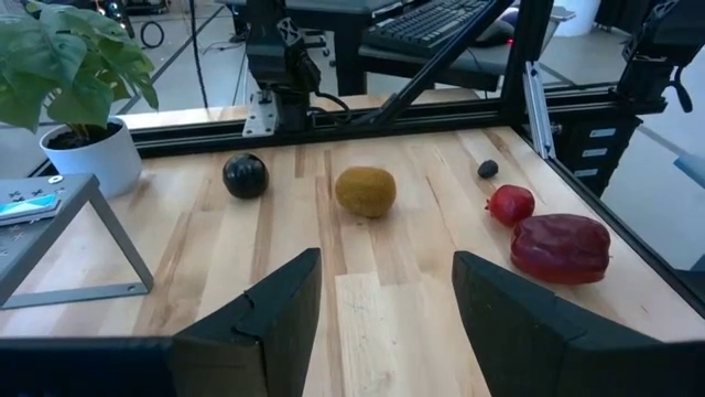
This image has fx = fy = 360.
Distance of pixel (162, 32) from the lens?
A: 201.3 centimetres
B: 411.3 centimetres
B
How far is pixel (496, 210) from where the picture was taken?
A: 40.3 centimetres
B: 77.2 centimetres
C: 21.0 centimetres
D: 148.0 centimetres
A
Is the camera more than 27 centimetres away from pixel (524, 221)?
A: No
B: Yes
B
